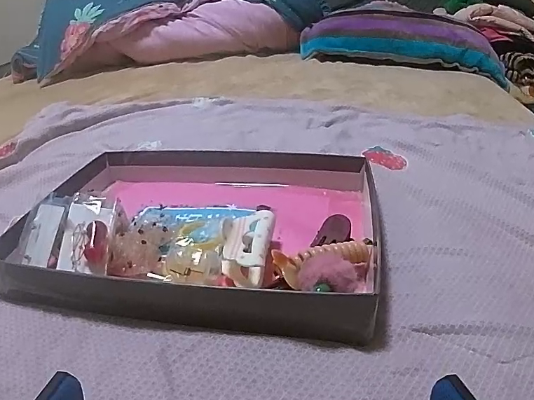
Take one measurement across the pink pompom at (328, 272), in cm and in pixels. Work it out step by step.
Real size ≈ 3.9 cm
Endpoints: (299, 271), (357, 273)
Size in the image = √((357 − 299)² + (273 − 271)²) = 58 px
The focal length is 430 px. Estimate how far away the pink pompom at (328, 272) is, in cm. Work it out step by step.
Distance = focal length × real size ÷ size in the image = 430 × 3.9 ÷ 58 = 28.9 cm
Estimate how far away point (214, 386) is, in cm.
24.4
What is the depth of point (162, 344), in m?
0.271
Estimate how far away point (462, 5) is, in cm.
143.7
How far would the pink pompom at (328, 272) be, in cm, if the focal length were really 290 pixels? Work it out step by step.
Distance = focal length × real size ÷ size in the image = 290 × 3.9 ÷ 58 = 19.5 cm
